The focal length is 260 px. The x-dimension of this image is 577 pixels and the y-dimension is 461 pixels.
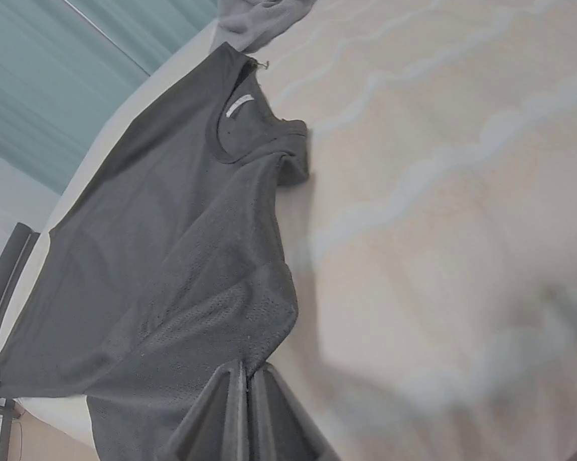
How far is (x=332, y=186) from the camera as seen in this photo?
0.141 m

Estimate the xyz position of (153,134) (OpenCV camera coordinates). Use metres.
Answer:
(-0.181, -0.134, 0.313)

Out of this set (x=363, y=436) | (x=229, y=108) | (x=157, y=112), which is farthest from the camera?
(x=157, y=112)

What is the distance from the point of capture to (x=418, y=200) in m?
0.110

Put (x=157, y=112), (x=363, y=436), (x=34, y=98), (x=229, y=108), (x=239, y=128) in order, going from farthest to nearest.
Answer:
(x=34, y=98), (x=157, y=112), (x=229, y=108), (x=239, y=128), (x=363, y=436)

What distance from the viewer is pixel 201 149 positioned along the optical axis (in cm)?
23.7

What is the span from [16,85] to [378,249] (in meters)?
2.440

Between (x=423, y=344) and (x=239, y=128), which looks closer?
(x=423, y=344)

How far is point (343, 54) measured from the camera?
200 millimetres

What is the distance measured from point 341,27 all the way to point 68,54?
6.272ft

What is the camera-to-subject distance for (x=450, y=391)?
7.3 cm

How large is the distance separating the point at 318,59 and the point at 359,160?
14.3cm

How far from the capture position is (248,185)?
13.6cm

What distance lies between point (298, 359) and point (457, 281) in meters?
0.069

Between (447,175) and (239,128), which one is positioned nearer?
(447,175)

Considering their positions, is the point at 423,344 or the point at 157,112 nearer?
the point at 423,344

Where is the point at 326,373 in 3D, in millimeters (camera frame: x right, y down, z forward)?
(16, 56, 96)

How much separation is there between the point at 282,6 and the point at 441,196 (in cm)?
34.8

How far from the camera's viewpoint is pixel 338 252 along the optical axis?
0.394 feet

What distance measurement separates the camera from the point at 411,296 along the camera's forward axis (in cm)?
9.4

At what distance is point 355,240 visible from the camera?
118 millimetres

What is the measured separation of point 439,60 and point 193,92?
26.8 cm

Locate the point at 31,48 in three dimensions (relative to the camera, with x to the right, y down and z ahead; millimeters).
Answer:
(-1607, -1224, 951)
